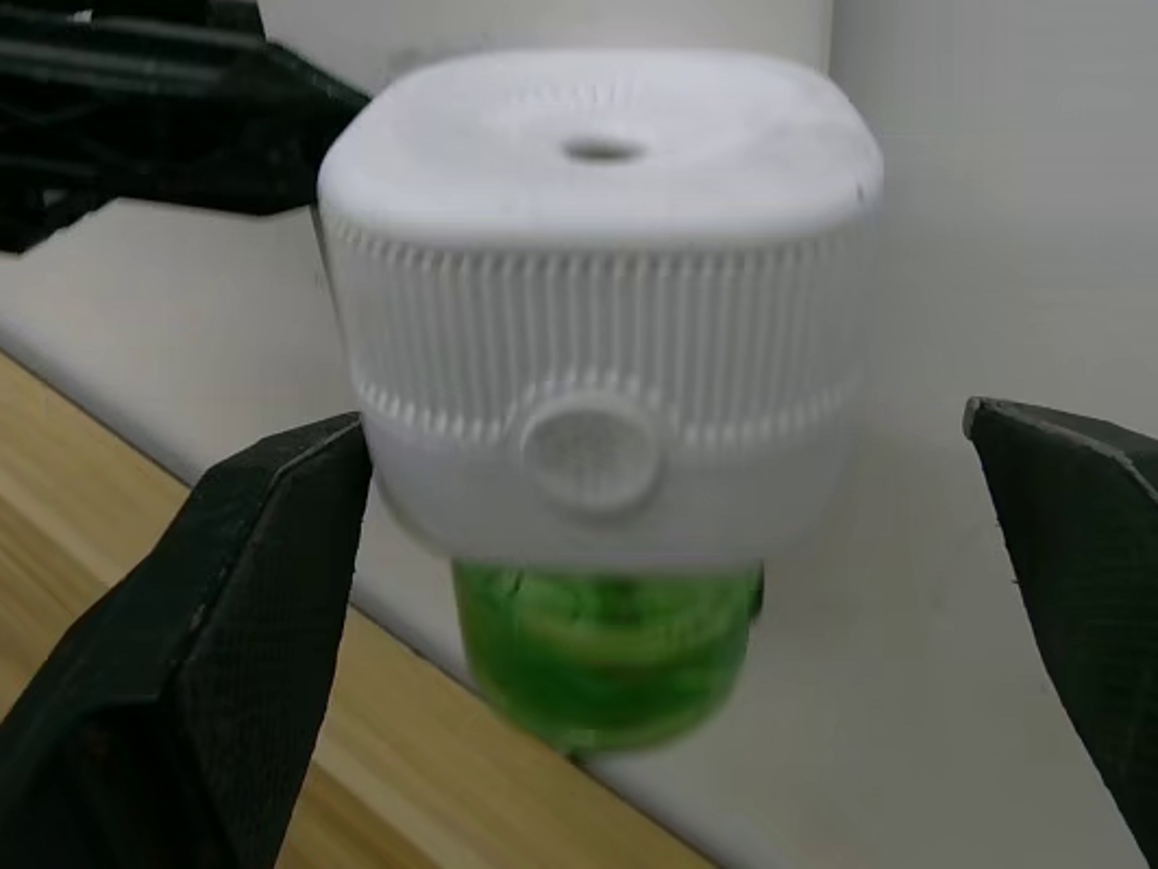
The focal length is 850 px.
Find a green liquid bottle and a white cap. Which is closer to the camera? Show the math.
Green liquid bottle: pixel (597, 663), depth ≈ 11.1 cm
White cap: pixel (601, 253), depth ≈ 7.2 cm
Comparison: 7.2 < 11.1
Answer: white cap
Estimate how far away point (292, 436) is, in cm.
8.3
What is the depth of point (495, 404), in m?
0.080
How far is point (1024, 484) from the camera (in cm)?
9.0
